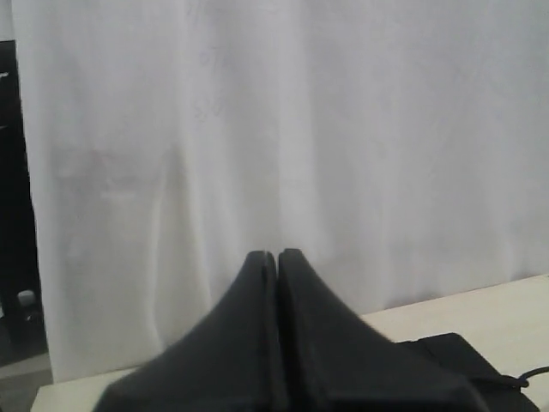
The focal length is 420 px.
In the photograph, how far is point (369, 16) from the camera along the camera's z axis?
2.229 ft

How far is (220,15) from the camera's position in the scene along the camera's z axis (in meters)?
0.623

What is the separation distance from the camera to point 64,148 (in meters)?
0.603

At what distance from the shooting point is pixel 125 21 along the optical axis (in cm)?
58.7

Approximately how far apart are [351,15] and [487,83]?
0.290m

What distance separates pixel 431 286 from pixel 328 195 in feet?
0.977

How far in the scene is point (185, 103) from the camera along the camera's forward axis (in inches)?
24.90

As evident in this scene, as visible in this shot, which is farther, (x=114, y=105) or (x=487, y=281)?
(x=487, y=281)

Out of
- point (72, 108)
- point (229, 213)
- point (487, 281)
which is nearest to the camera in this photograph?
point (72, 108)

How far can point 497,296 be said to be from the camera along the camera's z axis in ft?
2.661

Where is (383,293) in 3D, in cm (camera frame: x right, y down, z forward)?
(21.1, 20.5, 81.2)

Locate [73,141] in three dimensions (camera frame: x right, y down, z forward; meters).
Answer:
(-0.283, -0.065, 0.604)

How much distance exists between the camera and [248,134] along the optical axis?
677mm

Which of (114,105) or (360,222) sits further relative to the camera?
(360,222)

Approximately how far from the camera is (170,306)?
0.697m

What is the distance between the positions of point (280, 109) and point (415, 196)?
1.008 ft

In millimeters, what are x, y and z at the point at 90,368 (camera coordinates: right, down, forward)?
(-293, 292, 685)

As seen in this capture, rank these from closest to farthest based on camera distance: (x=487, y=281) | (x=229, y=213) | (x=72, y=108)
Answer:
(x=72, y=108) < (x=229, y=213) < (x=487, y=281)

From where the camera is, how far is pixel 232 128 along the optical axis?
0.667 metres

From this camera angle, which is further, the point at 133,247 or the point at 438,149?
the point at 438,149

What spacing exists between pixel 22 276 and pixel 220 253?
0.363m

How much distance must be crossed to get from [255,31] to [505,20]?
0.447 meters

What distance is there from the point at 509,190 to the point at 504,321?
25.3 centimetres
